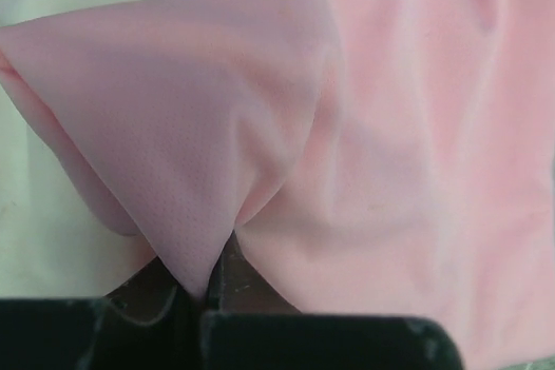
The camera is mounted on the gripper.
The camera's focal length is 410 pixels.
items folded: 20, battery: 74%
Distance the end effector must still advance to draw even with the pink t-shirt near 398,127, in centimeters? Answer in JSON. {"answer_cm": 6.0}
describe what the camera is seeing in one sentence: A dark gripper is at the bottom edge, with a bunched, folded piece of pink fabric at its jaws over a pale surface.
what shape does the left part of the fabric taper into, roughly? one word Triangle
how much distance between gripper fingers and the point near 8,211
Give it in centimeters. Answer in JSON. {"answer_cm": 9.6}
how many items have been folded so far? 20 items
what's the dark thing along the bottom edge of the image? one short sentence It's the robot's gripper.
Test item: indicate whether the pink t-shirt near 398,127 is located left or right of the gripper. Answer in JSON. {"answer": "right"}
